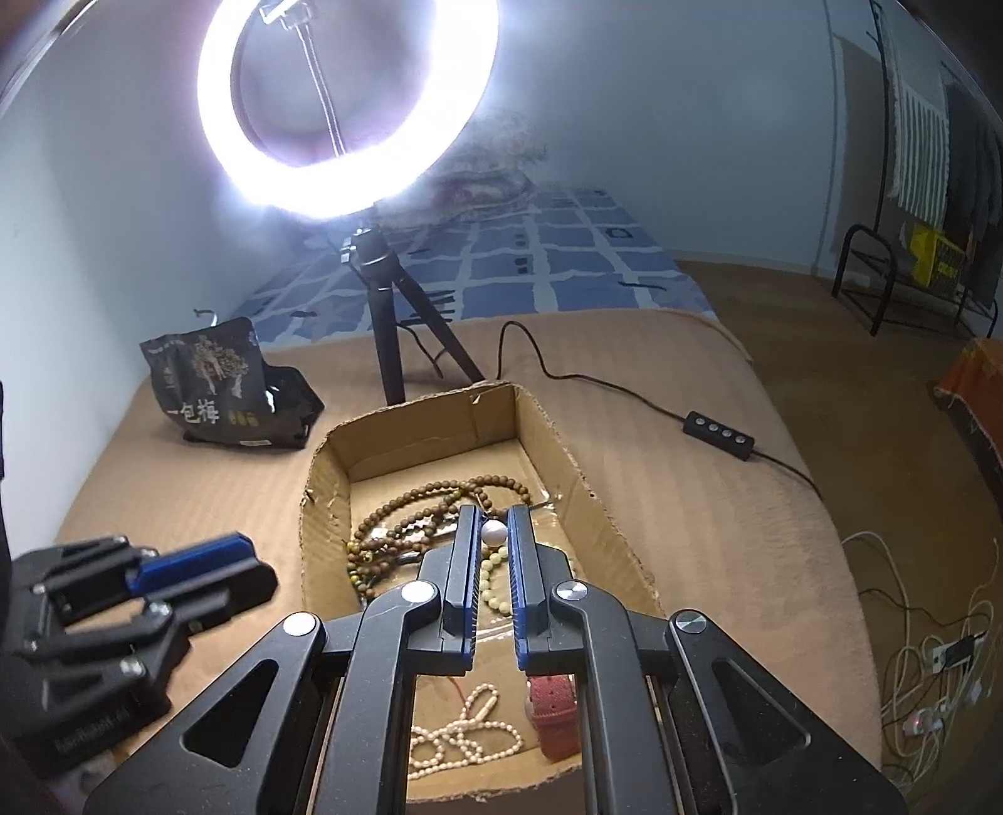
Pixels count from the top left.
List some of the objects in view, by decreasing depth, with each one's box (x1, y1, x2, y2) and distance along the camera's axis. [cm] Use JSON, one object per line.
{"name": "blue patterned bed sheet", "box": [231, 189, 717, 349], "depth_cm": 72.4}
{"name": "black plastic snack bag", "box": [140, 317, 324, 449], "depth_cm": 33.3}
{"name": "cardboard box", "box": [300, 384, 664, 802], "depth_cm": 31.1}
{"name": "black inline remote control", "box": [683, 411, 755, 461], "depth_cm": 28.5}
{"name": "brown wooden bead necklace", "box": [345, 475, 532, 604], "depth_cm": 24.9}
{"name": "white bead necklace", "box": [479, 545, 512, 618], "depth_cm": 24.8}
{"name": "red strap watch", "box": [525, 675, 580, 761], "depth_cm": 13.2}

